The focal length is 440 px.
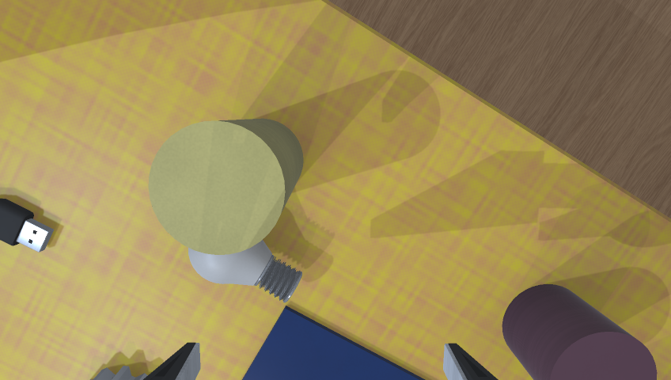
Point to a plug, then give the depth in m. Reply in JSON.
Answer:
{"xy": [22, 227], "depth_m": 0.210}

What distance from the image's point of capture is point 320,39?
20.3 centimetres

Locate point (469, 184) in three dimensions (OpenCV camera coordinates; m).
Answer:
(0.066, -0.003, 0.215)

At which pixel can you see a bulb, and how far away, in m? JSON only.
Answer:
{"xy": [248, 270], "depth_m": 0.193}

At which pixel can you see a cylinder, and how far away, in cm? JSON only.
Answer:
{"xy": [224, 182], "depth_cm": 12.6}

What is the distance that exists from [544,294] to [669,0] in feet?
3.68

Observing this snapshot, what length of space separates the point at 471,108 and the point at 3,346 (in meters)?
0.27

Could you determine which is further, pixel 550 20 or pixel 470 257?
pixel 550 20

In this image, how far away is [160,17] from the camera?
0.20m

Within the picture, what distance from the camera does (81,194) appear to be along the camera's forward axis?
21.4 centimetres

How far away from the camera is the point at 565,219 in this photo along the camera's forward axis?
218mm

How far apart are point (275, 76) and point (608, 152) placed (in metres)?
1.08

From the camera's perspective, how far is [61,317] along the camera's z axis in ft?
0.74

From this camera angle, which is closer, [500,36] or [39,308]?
[39,308]

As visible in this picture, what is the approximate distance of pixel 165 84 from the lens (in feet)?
0.67

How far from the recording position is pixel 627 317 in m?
0.23

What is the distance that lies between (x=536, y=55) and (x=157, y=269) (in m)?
1.02

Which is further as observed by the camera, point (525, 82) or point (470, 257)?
point (525, 82)

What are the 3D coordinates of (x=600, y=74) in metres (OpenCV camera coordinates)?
(0.617, -0.269, 1.012)

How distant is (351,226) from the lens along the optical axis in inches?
8.57
